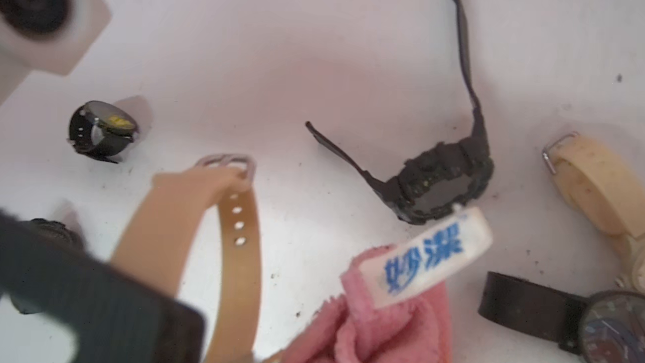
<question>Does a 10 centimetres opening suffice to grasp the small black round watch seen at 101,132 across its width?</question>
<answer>Yes.</answer>
